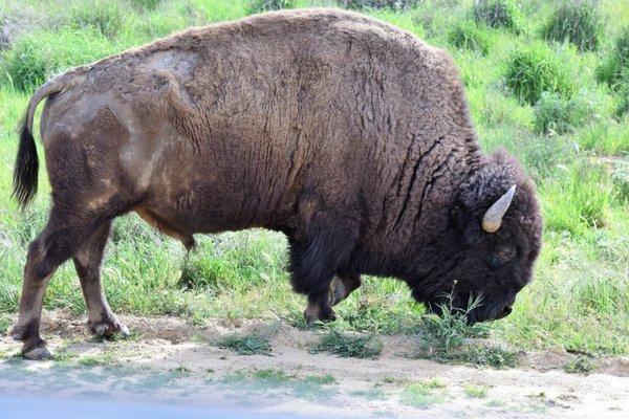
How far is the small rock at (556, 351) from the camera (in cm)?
1335.2
